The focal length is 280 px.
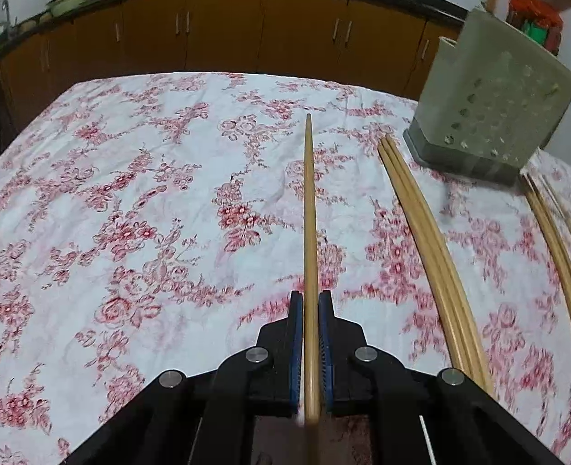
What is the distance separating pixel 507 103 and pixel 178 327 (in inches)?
10.67

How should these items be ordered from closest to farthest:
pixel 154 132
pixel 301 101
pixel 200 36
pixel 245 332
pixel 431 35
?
1. pixel 245 332
2. pixel 154 132
3. pixel 301 101
4. pixel 431 35
5. pixel 200 36

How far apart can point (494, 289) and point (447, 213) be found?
6.7 centimetres

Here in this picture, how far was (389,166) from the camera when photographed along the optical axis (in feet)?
0.671

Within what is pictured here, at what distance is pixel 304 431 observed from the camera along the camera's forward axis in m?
0.095

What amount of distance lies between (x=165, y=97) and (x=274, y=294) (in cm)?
24.5

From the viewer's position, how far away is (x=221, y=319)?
0.125 m

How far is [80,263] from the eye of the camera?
132mm

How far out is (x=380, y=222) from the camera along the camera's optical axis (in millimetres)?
170

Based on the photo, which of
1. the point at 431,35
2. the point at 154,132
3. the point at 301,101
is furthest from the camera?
the point at 431,35

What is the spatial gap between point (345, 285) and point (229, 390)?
0.092 m

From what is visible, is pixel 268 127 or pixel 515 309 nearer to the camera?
pixel 515 309

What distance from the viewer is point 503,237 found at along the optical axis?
0.566 feet

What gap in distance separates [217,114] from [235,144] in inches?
2.06

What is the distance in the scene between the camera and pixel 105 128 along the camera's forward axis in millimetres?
217

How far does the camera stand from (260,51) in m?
1.144

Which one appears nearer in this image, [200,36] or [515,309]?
[515,309]

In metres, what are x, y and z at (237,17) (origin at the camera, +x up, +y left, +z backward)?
(0.983, 0.246, -1.003)

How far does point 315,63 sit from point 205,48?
21.88 inches

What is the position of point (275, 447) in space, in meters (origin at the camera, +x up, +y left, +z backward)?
(-0.087, 0.006, -0.090)

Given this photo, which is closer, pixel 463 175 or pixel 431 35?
pixel 463 175

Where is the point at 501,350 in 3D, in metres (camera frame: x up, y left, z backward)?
(-0.070, -0.124, -0.117)

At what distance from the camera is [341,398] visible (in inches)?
2.44
